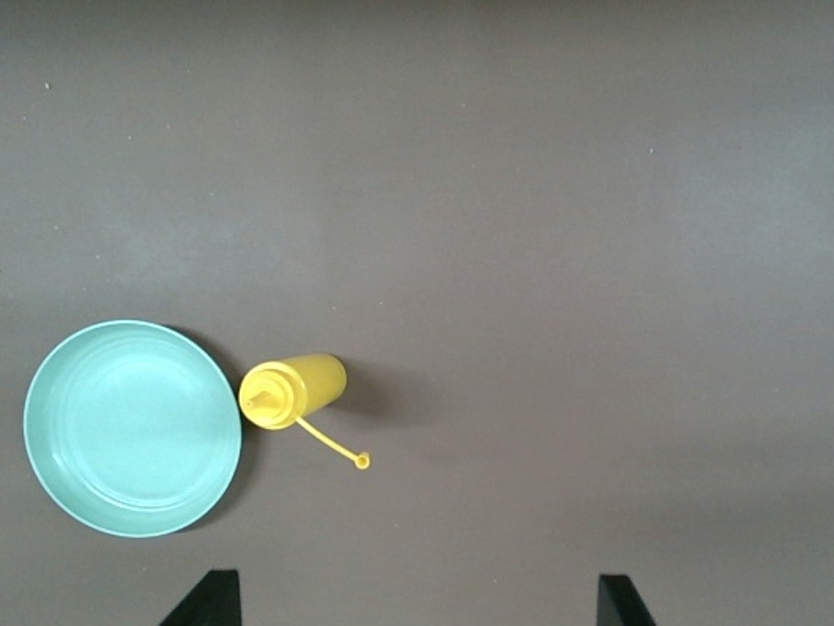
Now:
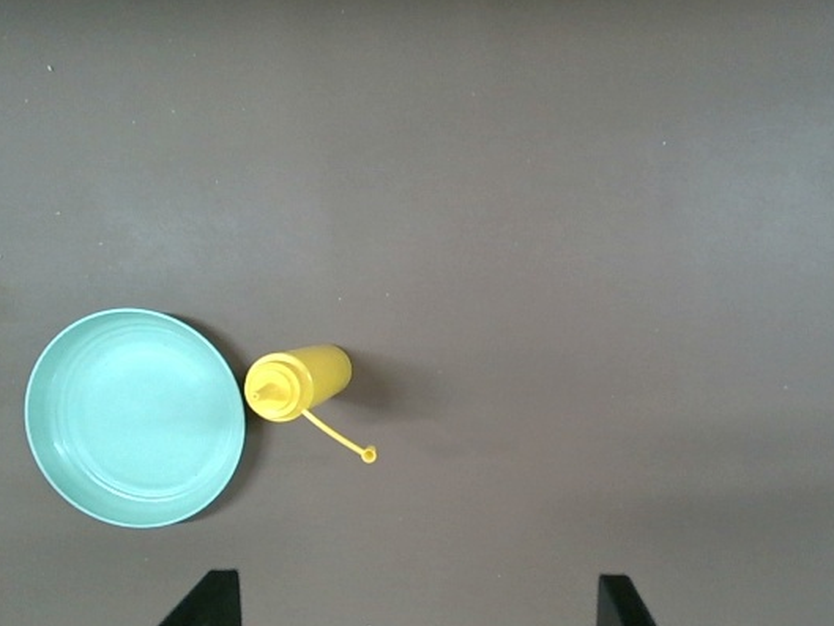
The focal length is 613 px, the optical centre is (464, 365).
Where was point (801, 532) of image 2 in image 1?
[795, 533]
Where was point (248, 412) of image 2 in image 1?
[243, 421]
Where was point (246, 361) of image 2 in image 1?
[241, 371]
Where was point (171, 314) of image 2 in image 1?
[167, 325]
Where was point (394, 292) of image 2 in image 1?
[388, 300]
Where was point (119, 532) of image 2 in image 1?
[117, 542]
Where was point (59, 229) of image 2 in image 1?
[56, 243]
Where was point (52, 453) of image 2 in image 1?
[51, 464]
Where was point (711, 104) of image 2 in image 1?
[697, 112]
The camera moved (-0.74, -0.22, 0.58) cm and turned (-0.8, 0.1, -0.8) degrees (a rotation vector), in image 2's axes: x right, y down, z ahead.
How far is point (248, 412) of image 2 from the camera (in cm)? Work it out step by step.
In image 1: (243, 421)
Lens distortion: small
With the camera's turn undone = (243, 421) rotated by (0.8, -0.1, 0.8) degrees = (241, 409)
Shift in x = 241 - 248 = -7 px, too small to triangulate
Estimated depth ≈ 56.3 cm
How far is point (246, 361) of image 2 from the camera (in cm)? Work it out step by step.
In image 1: (241, 371)
Lens distortion: small
With the camera's turn undone = (241, 371) rotated by (0.8, -0.1, 0.8) degrees = (240, 359)
Shift in x = 240 - 246 = -6 px, too small to triangulate
Estimated depth ≈ 55.8 cm
